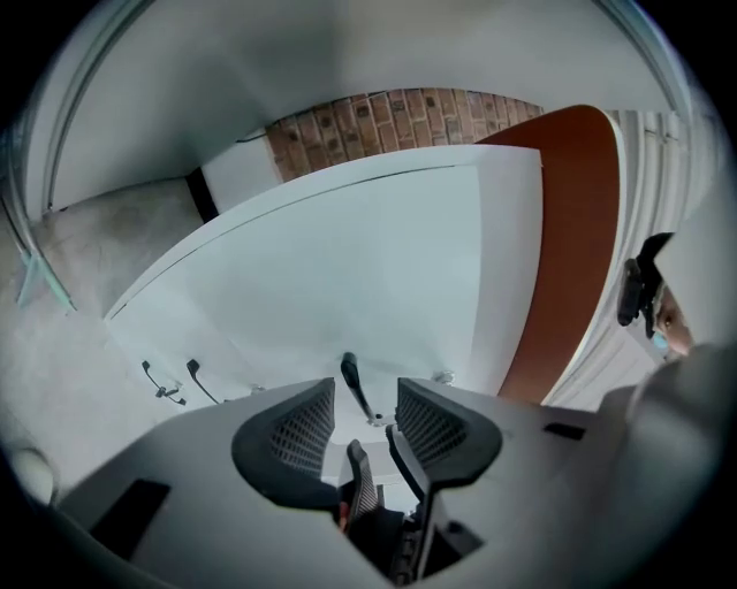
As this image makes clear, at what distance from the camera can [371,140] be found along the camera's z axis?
1.555 feet

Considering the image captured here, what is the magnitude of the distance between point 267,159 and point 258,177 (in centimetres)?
7.3

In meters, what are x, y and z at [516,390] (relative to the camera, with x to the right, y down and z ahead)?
(0.163, 0.112, 0.142)

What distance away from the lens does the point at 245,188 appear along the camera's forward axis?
0.499m

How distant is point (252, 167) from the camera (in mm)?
467

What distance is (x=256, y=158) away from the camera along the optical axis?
45.2 centimetres

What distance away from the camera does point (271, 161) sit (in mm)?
473

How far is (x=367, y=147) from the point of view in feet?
1.596

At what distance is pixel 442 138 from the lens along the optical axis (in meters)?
0.466

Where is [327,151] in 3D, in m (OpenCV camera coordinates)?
(-0.142, -0.470, 0.486)

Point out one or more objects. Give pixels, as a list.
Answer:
- black bar handle (355, 384)

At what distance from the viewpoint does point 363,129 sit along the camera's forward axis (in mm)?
452
